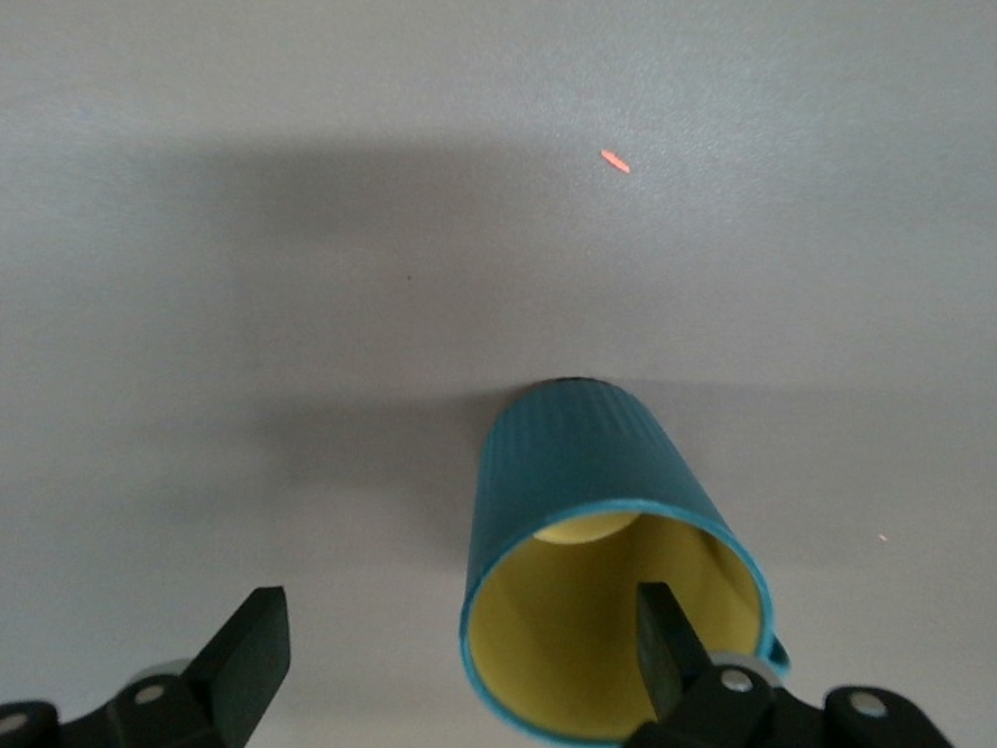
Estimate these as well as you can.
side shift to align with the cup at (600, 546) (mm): 51 to the right
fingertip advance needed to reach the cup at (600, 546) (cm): 7.9
